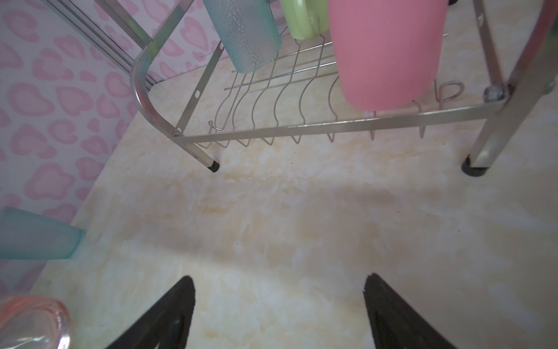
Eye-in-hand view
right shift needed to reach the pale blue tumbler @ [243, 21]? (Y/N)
N
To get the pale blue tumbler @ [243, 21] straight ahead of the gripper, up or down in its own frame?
For pointing at the pale blue tumbler @ [243, 21], the required vertical shift in gripper coordinates is up.
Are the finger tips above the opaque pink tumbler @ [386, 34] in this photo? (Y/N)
N.
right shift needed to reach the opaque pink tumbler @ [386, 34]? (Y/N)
Y
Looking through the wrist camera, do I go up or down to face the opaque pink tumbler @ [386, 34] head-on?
That's a move up.
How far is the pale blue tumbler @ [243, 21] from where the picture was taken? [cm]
23.8 cm or so.
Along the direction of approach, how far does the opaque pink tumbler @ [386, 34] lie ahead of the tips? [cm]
The opaque pink tumbler @ [386, 34] is 8.2 cm ahead.
